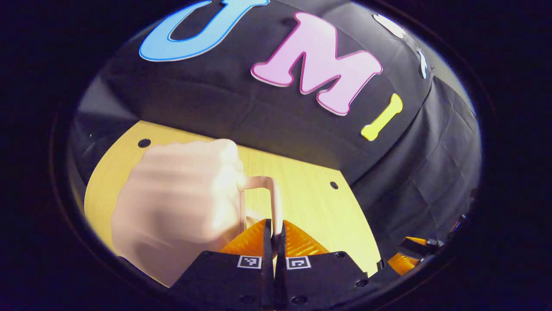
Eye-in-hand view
Is point (364,194) nearer to the camera than point (184,92), or the other way round?

Point (184,92).

Is point (362,120) nearer to the camera than point (281,63), or the other way round?

Point (281,63).

point (260,251) further than 30 millimetres from cam

Yes.

